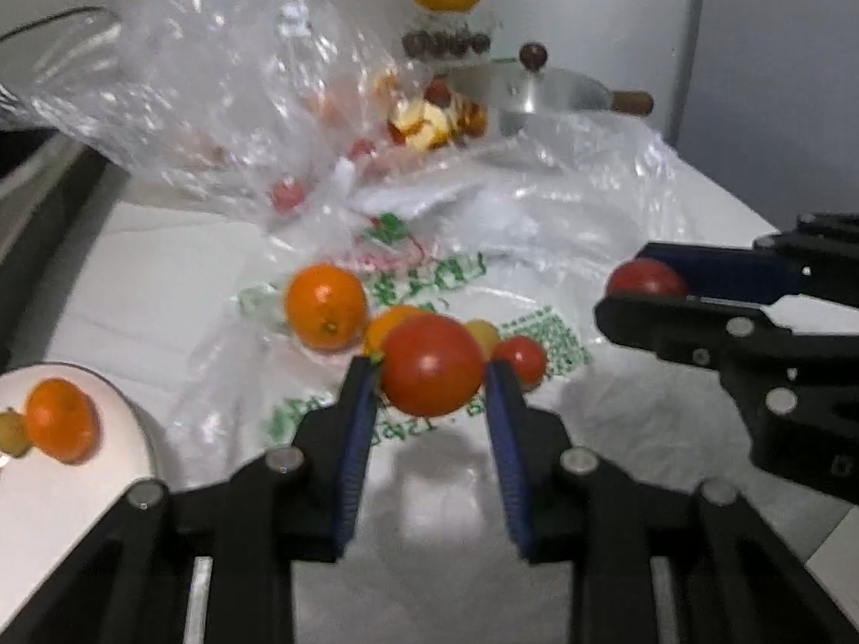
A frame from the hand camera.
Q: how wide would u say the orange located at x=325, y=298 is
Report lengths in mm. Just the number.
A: 44
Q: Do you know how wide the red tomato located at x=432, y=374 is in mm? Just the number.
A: 26
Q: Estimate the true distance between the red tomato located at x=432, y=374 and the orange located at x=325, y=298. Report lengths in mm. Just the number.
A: 135
